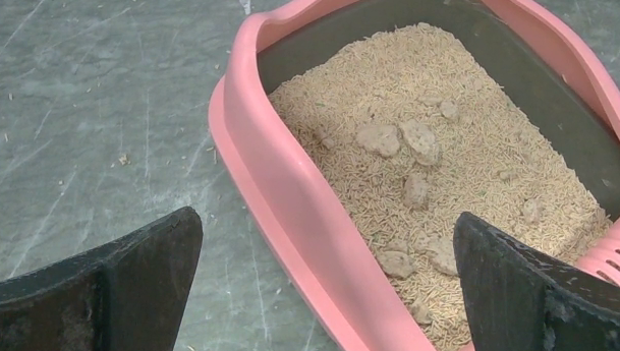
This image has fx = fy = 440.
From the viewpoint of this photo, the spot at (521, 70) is 37.4 centimeters away.
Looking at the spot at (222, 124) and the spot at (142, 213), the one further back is the spot at (142, 213).
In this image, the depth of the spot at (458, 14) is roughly 39.7 centimeters.
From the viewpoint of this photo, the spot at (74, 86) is 41.9 centimeters away.
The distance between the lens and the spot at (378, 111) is 39.0 centimeters.
